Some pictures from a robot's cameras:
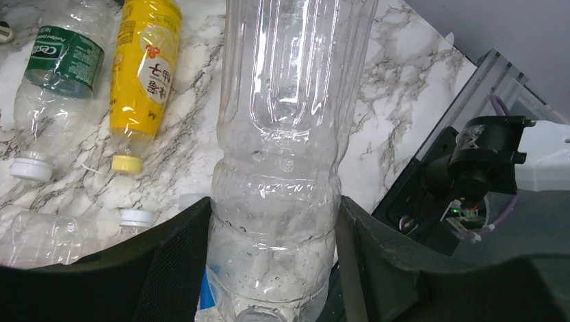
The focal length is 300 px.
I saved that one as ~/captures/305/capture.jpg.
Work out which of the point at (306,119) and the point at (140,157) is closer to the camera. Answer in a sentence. The nearer to the camera, of the point at (306,119) and the point at (140,157), is the point at (306,119).
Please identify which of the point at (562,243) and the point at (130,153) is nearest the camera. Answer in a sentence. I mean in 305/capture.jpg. Looking at the point at (562,243) and the point at (130,153), what sits nearer the lens is the point at (130,153).
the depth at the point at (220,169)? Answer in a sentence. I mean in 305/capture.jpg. The distance between the camera and the point at (220,169) comes out to 13.0 cm.
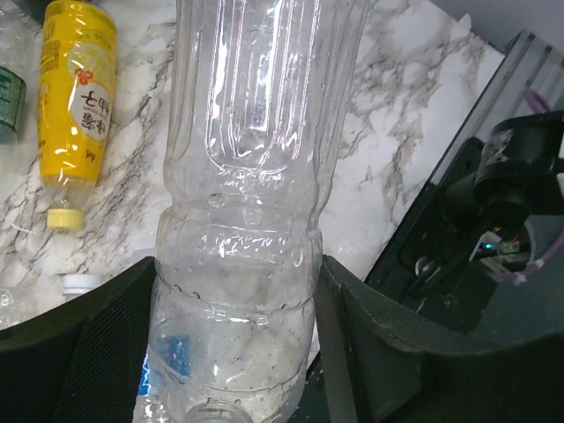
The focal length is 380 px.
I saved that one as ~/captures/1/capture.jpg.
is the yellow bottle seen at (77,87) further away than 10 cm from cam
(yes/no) yes
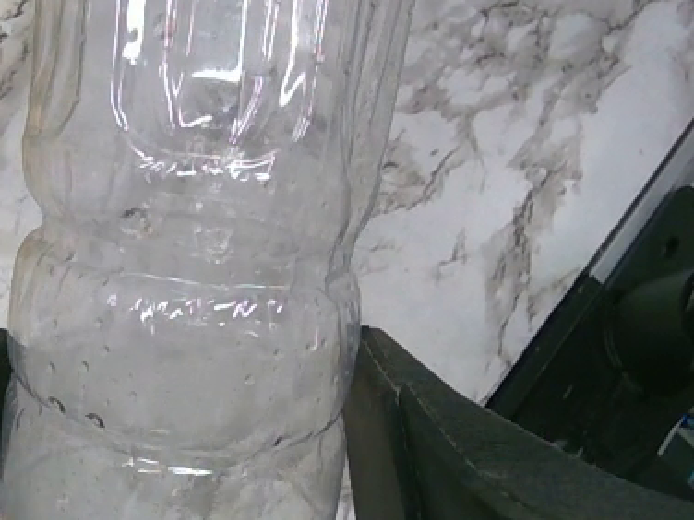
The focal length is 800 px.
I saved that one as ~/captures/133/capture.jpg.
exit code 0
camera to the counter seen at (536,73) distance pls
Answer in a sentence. The counter seen at (536,73) lies at roughly 49.7 cm from the camera.
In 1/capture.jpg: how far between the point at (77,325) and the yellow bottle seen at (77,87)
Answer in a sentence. Measured point to point, the point at (77,325) and the yellow bottle seen at (77,87) are 32.4 cm apart.
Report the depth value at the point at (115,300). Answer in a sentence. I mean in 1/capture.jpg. The camera is separated from the point at (115,300) by 9.6 cm.
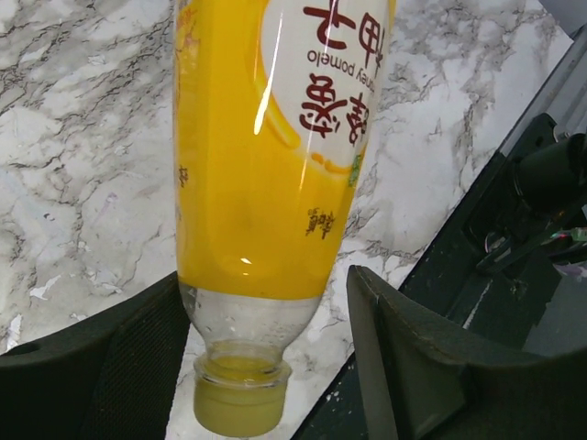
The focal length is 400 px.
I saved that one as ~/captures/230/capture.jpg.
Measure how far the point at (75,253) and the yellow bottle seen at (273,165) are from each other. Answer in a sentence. The point at (75,253) and the yellow bottle seen at (273,165) sit about 19.1 cm from each other.
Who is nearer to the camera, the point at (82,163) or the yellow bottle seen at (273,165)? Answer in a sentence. In this photo, of the point at (82,163) and the yellow bottle seen at (273,165), the one closer to the camera is the yellow bottle seen at (273,165).
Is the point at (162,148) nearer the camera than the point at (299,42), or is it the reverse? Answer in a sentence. Out of the point at (162,148) and the point at (299,42), closest to the camera is the point at (299,42).
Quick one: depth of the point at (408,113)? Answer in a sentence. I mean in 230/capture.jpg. The point at (408,113) lies at roughly 37.3 cm from the camera.
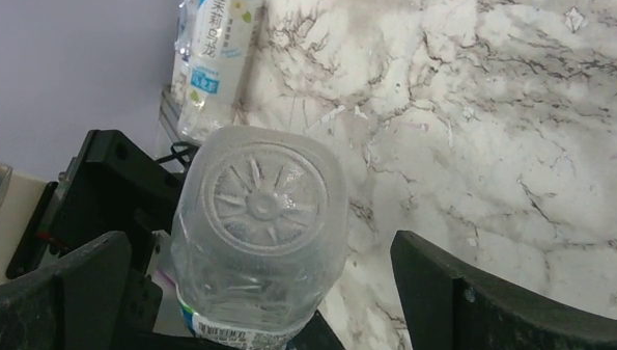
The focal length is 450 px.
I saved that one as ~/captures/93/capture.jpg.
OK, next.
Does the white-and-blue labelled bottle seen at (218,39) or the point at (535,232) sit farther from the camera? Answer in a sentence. Depth comparison of the white-and-blue labelled bottle seen at (218,39) and the point at (535,232): the farther is the white-and-blue labelled bottle seen at (218,39).
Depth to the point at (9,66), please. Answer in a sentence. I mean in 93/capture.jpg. The z-distance from the camera to the point at (9,66) is 66.7 cm.
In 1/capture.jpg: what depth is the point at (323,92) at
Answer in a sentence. The camera sees the point at (323,92) at a depth of 12.4 cm.
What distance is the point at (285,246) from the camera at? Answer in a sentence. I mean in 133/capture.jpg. The estimated depth of the point at (285,246) from the camera is 12.2 cm.
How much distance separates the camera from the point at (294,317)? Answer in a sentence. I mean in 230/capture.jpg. From where the picture was taken, the point at (294,317) is about 11.1 cm away.
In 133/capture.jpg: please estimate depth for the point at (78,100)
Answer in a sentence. The distance between the lens and the point at (78,100) is 11.4 cm.
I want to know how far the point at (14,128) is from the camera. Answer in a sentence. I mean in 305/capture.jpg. The distance between the lens and the point at (14,128) is 34.4 cm.
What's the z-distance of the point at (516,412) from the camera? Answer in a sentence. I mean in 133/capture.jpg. The camera sees the point at (516,412) at a depth of 43.3 cm.
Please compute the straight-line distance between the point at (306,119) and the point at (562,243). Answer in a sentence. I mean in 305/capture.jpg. The distance separating the point at (306,119) and the point at (562,243) is roughly 58.9 cm.
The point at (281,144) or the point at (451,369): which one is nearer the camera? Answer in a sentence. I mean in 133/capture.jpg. Of the point at (451,369) and the point at (281,144), the one nearer the lens is the point at (281,144).
